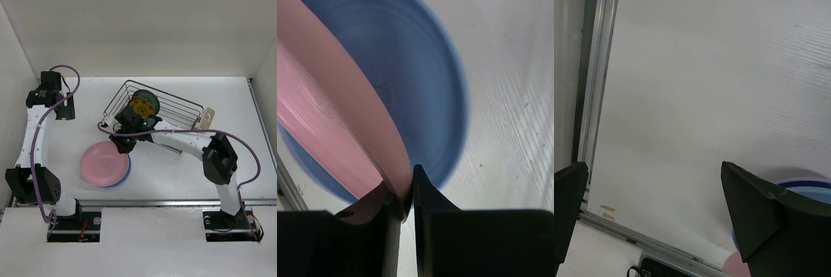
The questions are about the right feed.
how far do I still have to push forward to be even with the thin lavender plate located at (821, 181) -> 7.3 cm
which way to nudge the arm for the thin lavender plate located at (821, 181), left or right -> right
